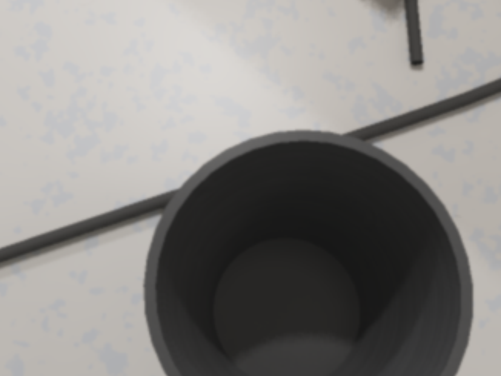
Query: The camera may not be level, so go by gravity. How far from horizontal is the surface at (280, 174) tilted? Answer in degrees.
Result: 81 degrees
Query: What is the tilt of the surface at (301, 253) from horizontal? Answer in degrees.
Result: 0 degrees
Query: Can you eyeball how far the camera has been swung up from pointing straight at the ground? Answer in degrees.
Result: 14 degrees
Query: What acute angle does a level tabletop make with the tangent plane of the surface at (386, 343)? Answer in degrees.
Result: 81 degrees
